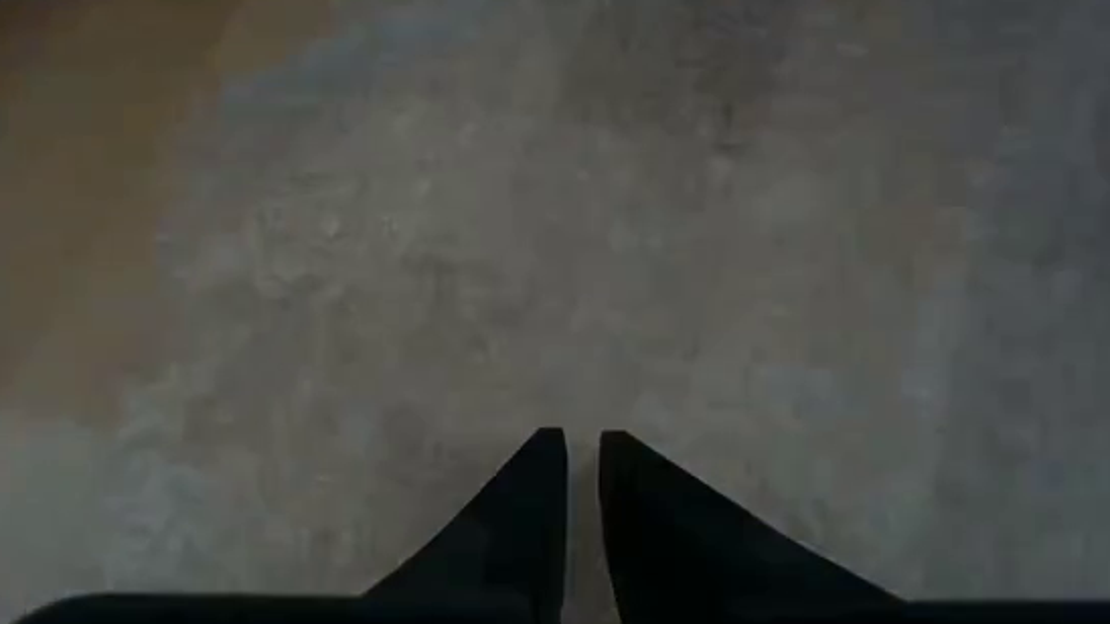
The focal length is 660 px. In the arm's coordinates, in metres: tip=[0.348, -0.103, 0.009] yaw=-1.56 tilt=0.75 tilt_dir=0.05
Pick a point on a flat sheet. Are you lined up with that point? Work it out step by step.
Flat sheet: pixel (677, 238)
Where the gripper would land if it went straight down: (577, 466)
Offset right in the picture: about 0.020 m
Offset up in the picture: about 0.043 m
Picture right, in the arm's axes = (cos(yaw), sin(yaw)) = (cos(-1.56), sin(-1.56)) = (0.011, -1.000)
Picture up, in the arm's axes = (-sin(yaw), cos(yaw)) = (1.000, 0.011)
Move = offset right * picture right + offset up * picture up = 0.020 * (0.011, -1.000) + 0.043 * (1.000, 0.011) = (0.043, -0.020) m
Goal = tip + move = (0.348, -0.103) + (0.043, -0.020) = (0.391, -0.123) m
Length of the move = sqrt(0.043^2 + (-0.020)^2) = 0.047 m
Lined up (within 0.02 m)? 0.047 >= 0.02, so no
